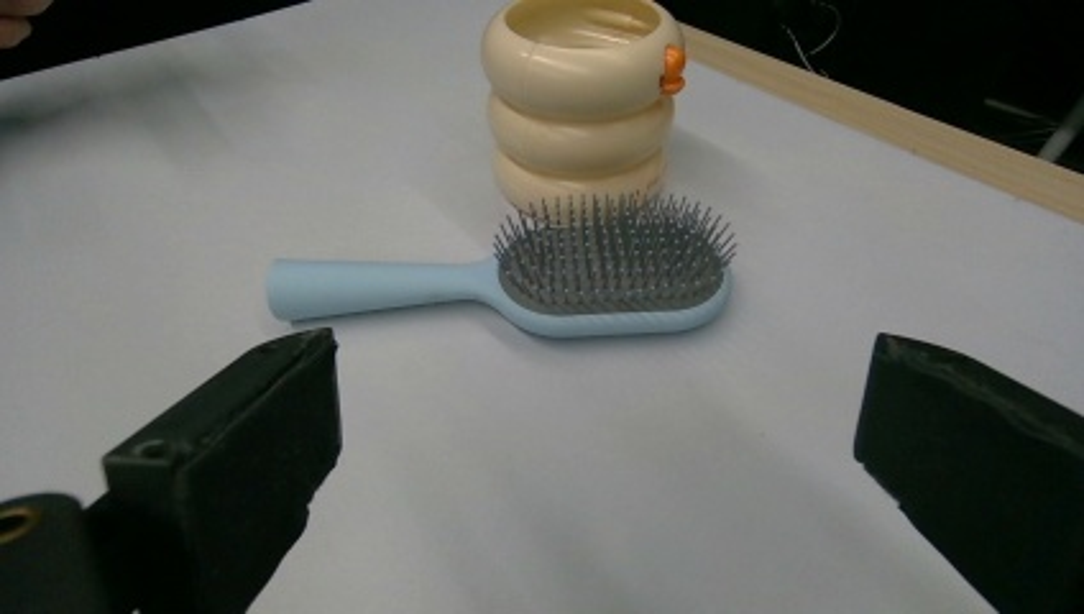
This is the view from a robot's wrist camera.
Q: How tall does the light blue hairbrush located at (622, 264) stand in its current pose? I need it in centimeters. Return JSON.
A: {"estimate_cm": 2.5}
